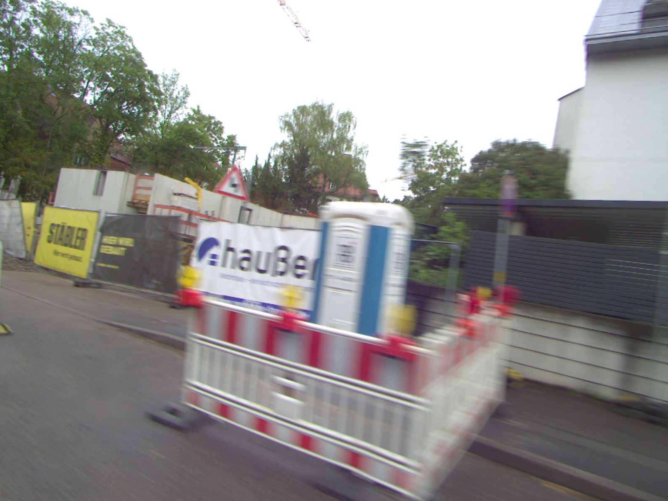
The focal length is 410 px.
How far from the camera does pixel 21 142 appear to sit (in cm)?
2749

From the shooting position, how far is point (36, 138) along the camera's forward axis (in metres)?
29.6

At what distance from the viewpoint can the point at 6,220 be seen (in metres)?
13.6

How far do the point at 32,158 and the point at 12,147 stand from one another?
5.16 feet

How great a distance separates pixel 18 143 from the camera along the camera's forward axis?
92.2ft

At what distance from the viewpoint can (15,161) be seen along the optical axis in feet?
89.0

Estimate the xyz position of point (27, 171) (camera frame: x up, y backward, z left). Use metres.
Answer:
(5.10, -28.49, 20.98)

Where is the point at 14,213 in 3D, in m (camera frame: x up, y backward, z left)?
(1.07, -13.03, 10.03)

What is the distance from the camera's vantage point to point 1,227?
13900 mm

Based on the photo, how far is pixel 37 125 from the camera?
28.9m

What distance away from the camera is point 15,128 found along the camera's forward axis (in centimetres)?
2758

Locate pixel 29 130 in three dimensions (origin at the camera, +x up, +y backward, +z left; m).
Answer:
(8.74, -32.19, 23.52)

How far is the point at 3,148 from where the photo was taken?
94.3 feet

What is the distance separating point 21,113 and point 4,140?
2.93 metres
